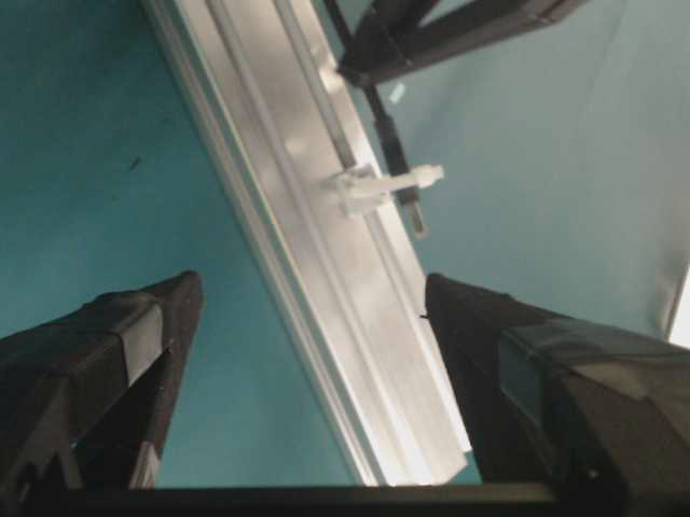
front-most of the spot at pixel column 202, row 154, the spot at pixel column 445, row 259	spot at pixel column 202, row 154
distance from camera to the spot at pixel column 295, row 18 (centimetres)	27.9
the spot at pixel column 418, row 404 z distance from camera (centimetres)	29.4
farther from camera (the spot at pixel column 143, row 354 vs the spot at pixel column 400, row 366)	spot at pixel column 400, row 366
depth reading for the spot at pixel column 220, row 376 (centimetres)	27.5
